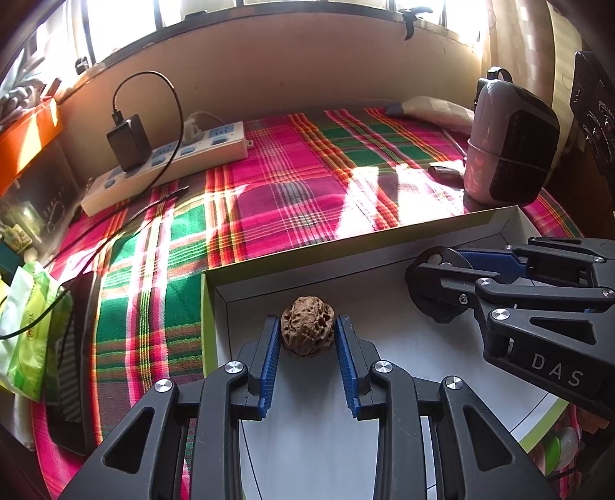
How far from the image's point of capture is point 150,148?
246 millimetres

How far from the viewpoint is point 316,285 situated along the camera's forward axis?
0.145m

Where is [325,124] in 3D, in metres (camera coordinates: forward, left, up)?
(0.311, -0.027, 0.204)

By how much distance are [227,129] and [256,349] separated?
27.8 centimetres

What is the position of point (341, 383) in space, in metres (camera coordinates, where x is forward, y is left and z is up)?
(0.110, -0.017, -0.063)

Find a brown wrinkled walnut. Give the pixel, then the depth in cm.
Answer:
[306,327], 10.1 cm

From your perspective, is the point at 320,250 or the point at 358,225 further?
the point at 358,225

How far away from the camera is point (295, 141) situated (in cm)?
27.5

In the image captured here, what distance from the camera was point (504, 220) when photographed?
14.8 centimetres

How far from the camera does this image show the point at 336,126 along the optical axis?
11.98 inches

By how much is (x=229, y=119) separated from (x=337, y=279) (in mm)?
359

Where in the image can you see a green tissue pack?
(27, 335)

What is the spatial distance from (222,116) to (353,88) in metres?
0.245

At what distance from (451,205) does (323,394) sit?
195 millimetres

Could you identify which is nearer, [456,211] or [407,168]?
[456,211]

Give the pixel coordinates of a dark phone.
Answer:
(73, 365)

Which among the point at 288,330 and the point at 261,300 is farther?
the point at 261,300

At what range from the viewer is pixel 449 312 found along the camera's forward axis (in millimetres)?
115

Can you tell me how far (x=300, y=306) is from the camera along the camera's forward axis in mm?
109

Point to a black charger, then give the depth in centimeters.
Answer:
(129, 144), 20.1 centimeters

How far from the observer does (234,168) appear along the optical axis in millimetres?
239
